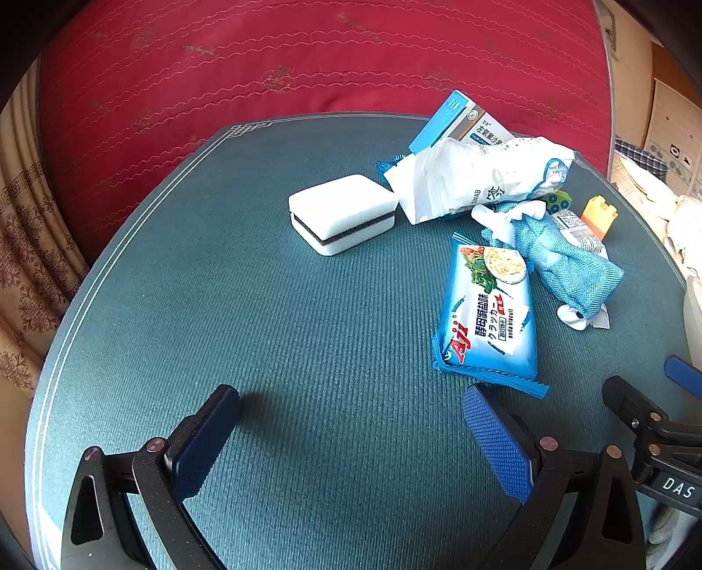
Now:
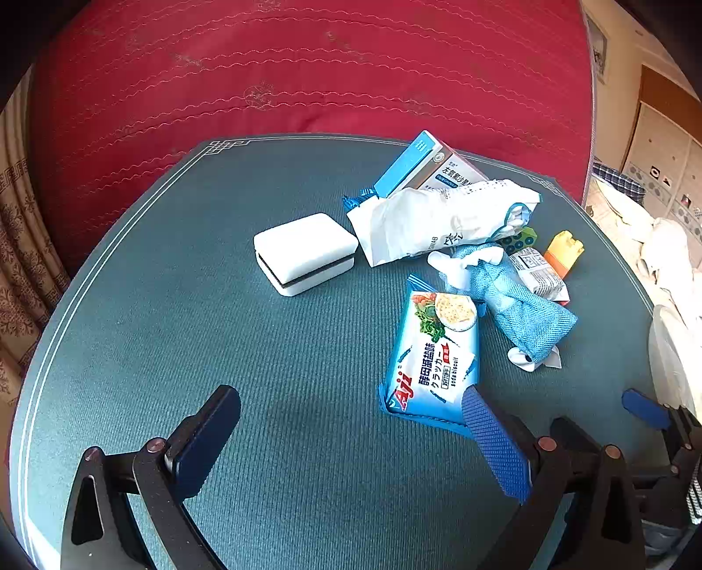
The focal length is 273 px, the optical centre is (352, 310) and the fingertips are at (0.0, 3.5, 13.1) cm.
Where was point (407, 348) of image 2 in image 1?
[460, 298]
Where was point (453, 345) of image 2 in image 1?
[506, 296]
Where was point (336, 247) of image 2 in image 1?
[376, 203]
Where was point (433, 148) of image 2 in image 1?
[467, 106]
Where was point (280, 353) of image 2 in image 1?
[322, 312]
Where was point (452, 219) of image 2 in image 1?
[493, 172]
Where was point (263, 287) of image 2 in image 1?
[299, 249]
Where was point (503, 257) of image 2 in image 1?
[545, 213]
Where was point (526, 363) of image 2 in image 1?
[577, 321]
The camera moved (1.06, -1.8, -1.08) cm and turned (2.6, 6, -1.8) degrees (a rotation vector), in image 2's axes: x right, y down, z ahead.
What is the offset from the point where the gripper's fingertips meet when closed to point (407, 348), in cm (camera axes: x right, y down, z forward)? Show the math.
Same point in image 1: (460, 298)
Lens distortion: small
Without the rotation = (460, 298) rotated by (-2.6, -6, 1.8) degrees = (428, 313)
Disparity in y = 313 − 348 = -35 px
Pixels from centre = 313 − 310 = 3 px
Depth = (focal length × move down − pixels from centre × move ahead) ÷ disparity = (273 × (-1.8) − 3 × (-1.08)) ÷ (-35) = (-491.4 − (-3.24)) ÷ (-35) = -488.16 ÷ (-35) = 13.9 cm
Right of the camera = (x − centre x) × depth ÷ focal length = (407 − 352) × 13.9 ÷ 273 = 2.8 cm
Down from the camera = (y − centre y) × depth ÷ focal length = (348 − 310) × 13.9 ÷ 273 = 1.9 cm
From the fingertips = (right, down, depth) − fingertips = (2.8, 1.9, 13.9) − (0.0, 3.5, 13.1) = (2.8, -1.6, 0.8) cm
Between the fingers? maybe
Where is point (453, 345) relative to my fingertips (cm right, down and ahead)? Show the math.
Same point in image 1: (506, 296)
Lens distortion: too large to triangulate
Depth by eye ≈ 14.4 cm
Right of the camera ≈ 5.7 cm
Down from the camera ≈ 1.9 cm
From the fingertips = (right, down, depth) − fingertips = (5.7, 1.9, 14.4) − (0.0, 3.5, 13.1) = (5.7, -1.6, 1.3) cm
Between the fingers? no
